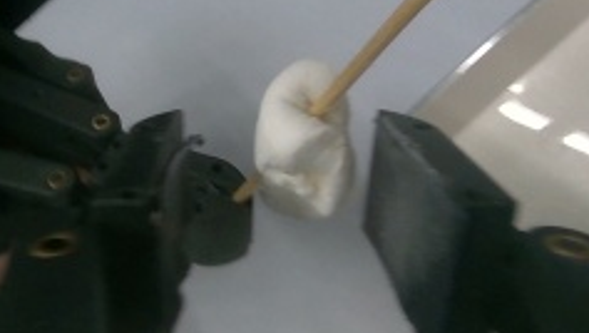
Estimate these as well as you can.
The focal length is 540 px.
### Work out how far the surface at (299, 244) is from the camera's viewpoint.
~20.0 centimetres.

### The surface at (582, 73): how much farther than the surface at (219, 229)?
~5.5 centimetres.

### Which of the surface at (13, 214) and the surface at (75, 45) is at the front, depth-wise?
The surface at (13, 214).

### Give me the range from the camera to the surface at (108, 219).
~6.9 centimetres.

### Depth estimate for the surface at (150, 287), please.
~7.3 centimetres.

